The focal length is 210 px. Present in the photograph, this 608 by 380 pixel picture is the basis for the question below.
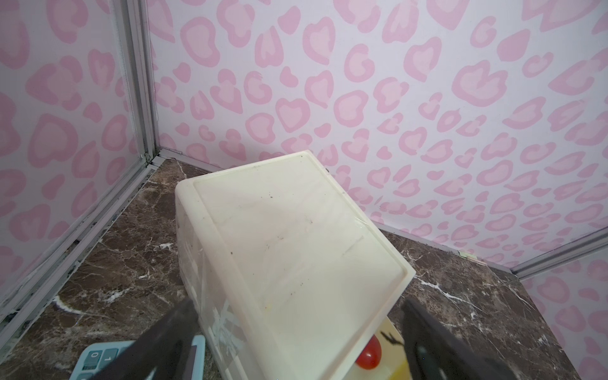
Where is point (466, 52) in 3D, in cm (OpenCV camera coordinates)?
(28.8, -21.7, 36.1)

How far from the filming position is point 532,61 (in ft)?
1.189

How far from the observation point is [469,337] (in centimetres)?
47.2

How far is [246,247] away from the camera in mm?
186

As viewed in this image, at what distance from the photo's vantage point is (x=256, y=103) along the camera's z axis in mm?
439

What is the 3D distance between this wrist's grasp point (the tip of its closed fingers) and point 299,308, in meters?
0.083

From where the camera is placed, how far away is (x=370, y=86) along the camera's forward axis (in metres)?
0.404

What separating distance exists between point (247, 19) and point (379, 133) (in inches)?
12.65

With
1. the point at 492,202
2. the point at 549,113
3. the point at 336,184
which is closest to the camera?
the point at 336,184

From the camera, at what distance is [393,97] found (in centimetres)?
41.4

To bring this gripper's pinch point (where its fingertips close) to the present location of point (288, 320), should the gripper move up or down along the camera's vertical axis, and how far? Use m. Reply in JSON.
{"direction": "down", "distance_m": 0.042}

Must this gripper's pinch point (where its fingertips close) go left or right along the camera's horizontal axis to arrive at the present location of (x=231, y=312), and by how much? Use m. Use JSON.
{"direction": "left", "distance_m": 0.050}

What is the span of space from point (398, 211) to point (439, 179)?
0.129m

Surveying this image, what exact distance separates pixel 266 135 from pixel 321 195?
10.61 inches

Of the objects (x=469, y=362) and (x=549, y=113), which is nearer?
(x=469, y=362)

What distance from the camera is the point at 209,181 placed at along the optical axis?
217mm

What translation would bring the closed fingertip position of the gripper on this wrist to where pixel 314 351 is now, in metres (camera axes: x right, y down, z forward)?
(0.013, 0.058, 0.056)

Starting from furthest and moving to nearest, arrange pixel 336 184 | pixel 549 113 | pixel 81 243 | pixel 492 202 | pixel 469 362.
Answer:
pixel 492 202 → pixel 549 113 → pixel 81 243 → pixel 336 184 → pixel 469 362

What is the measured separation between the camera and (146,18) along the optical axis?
35.7cm

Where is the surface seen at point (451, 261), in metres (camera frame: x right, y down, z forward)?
(0.448, 0.196, 0.616)

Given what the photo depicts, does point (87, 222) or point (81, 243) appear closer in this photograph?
point (81, 243)

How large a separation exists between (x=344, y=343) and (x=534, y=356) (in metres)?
0.683

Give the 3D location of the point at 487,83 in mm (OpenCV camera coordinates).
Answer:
(347, -181, 386)

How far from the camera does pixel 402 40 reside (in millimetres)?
355

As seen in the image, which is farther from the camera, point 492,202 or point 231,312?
point 492,202

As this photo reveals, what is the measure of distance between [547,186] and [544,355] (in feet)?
1.262

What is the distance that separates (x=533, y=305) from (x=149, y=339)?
962 mm
